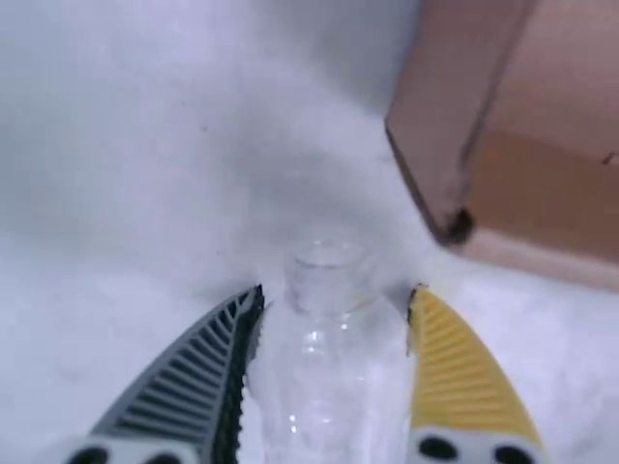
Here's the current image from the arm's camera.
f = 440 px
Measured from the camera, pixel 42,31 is 3.6 inches away.
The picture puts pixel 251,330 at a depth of 4.4 inches.
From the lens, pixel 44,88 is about 3.9 inches away.
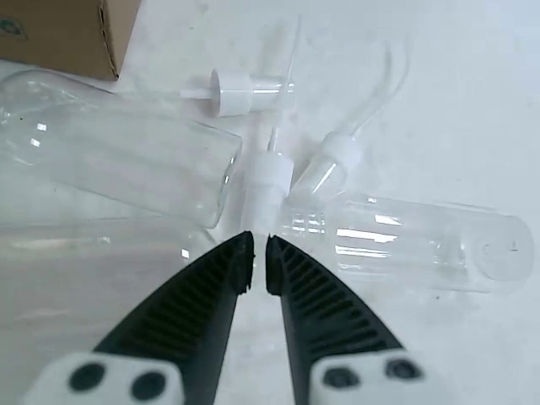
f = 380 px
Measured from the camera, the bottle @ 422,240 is 8.5 inches away.
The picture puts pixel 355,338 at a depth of 3.5 inches.
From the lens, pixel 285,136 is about 8.6 inches away.
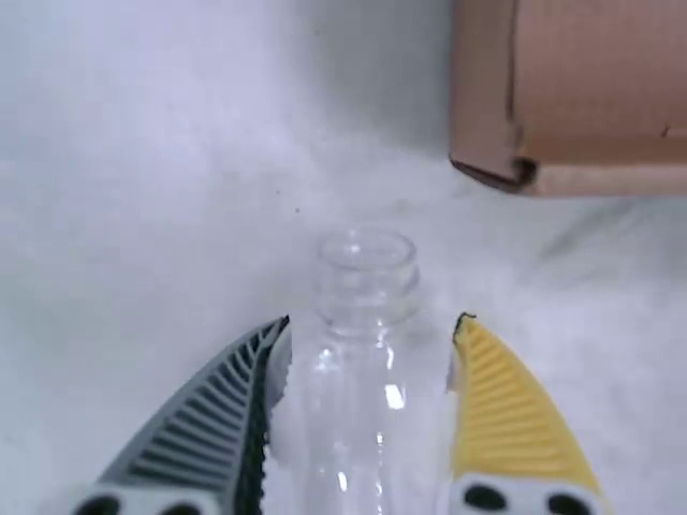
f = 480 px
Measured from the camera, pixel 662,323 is 5.2 inches away.
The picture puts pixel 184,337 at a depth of 5.3 inches.
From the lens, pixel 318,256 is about 5.1 inches away.
